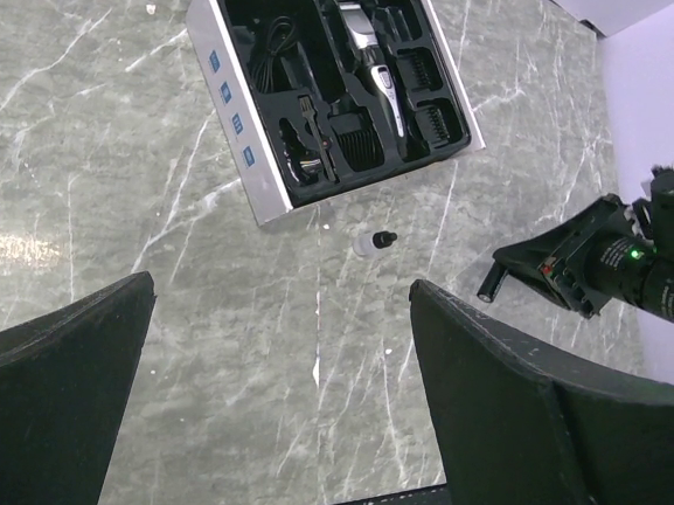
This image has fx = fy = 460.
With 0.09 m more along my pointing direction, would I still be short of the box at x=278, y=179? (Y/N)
Y

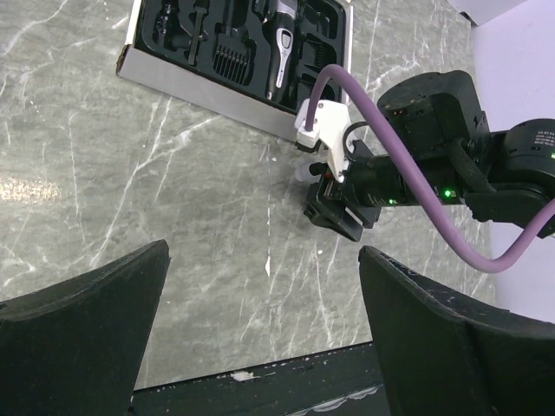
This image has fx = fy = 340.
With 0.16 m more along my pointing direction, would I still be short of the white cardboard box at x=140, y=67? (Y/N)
Y

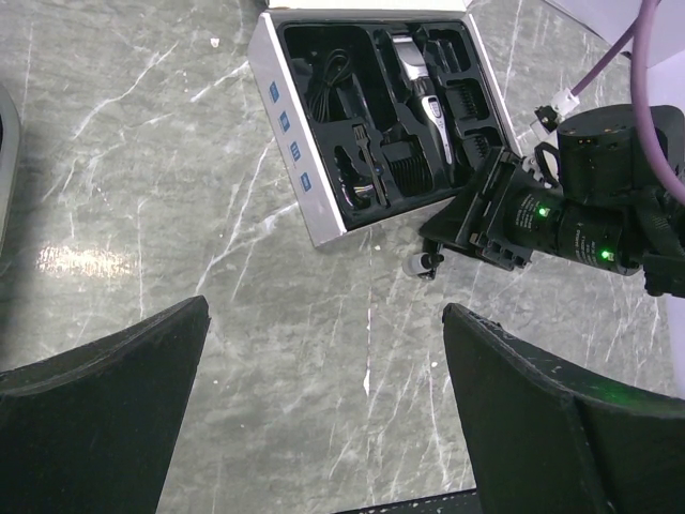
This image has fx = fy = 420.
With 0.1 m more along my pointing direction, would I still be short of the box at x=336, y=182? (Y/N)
Y

